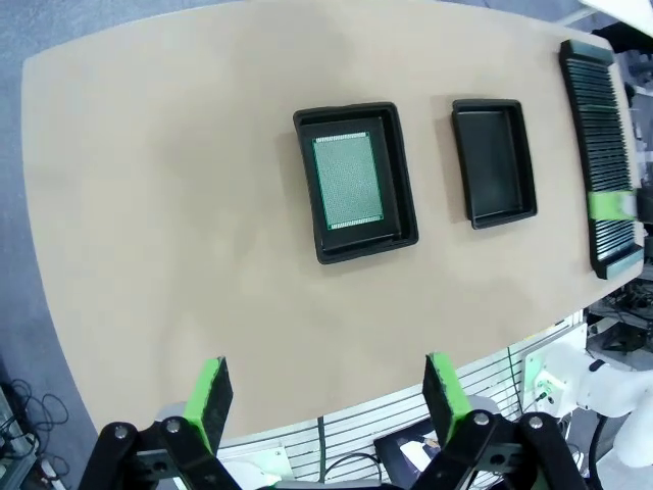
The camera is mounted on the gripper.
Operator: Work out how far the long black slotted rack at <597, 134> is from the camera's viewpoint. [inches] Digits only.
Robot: 22.5
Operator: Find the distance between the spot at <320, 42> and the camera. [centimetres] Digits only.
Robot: 44.8
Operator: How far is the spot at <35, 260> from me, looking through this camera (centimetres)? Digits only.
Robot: 110.1
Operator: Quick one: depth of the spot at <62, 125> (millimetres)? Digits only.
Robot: 371
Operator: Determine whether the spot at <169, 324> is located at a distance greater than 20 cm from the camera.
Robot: yes
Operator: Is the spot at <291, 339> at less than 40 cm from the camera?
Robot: no
